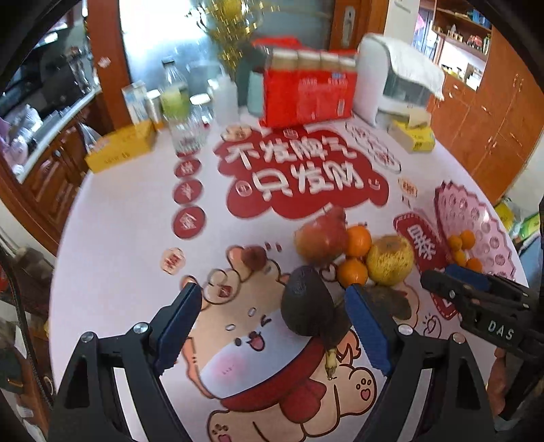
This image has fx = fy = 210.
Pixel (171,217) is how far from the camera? 305 millimeters
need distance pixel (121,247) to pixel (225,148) 280 millimeters
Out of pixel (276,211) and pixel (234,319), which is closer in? Pixel (234,319)
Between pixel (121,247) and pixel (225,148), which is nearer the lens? Pixel (121,247)
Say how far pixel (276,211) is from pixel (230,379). 241 millimeters
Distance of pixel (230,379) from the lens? 186 millimeters
